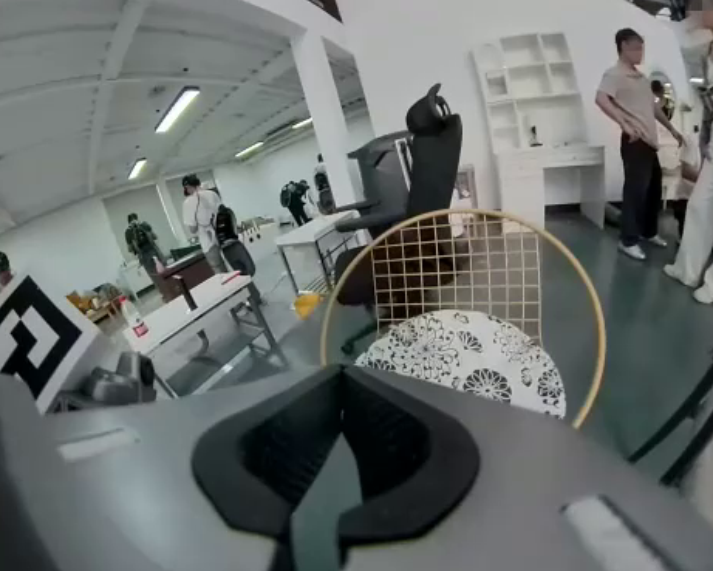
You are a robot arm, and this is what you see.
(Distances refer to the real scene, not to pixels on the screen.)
how far apart the point at 328,294 and the point at 311,231
=> approx. 0.56 metres
Estimate the camera's range to the point at 206,140.
=> approx. 3.85 metres
What's the distance to the point at 232,81 from the camera position?
=> approx. 2.10 metres
The point at 218,82 or the point at 138,192: which one is farther away from the camera?
=> the point at 138,192
What's the depth of the point at 328,294 in this frame?
=> approx. 1.90 metres
Depth of the point at 311,231 from the viewer?
=> approx. 1.93 metres
